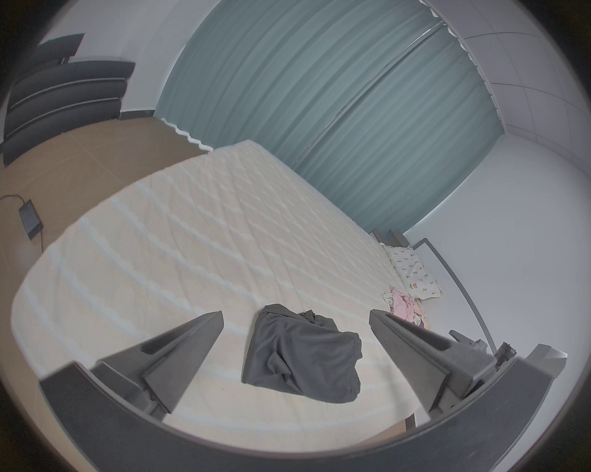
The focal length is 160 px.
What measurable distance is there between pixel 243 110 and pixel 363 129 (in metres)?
1.136

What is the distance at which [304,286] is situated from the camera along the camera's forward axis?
43.9 cm

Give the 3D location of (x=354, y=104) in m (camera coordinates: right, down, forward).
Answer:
(0.531, -1.188, 1.122)

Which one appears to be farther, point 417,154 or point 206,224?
point 417,154

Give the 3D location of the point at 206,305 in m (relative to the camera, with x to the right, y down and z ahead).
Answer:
(-0.153, 0.119, 0.240)

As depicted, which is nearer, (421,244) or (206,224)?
(206,224)

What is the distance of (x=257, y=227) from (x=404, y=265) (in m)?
1.529

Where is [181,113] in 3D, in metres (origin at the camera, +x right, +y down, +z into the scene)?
(-1.184, -1.280, 1.180)

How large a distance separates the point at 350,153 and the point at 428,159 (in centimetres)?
92.5

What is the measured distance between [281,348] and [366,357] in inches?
13.39

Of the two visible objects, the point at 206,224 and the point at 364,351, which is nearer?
the point at 206,224

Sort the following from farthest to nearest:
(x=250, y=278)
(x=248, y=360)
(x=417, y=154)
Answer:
(x=417, y=154) > (x=250, y=278) > (x=248, y=360)

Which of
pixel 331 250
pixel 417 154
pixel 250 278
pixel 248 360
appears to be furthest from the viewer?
pixel 417 154

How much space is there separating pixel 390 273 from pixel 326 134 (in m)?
1.343

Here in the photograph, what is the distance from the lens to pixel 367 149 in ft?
4.463

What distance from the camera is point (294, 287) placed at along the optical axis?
408 millimetres

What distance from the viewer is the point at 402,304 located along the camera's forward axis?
745mm

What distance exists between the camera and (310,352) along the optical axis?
27.1 cm

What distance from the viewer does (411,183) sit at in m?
1.520

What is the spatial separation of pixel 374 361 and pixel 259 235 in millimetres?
546

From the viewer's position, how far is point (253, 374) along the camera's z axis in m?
0.198

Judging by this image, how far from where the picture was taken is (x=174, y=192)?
0.328m

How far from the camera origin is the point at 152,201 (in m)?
0.269
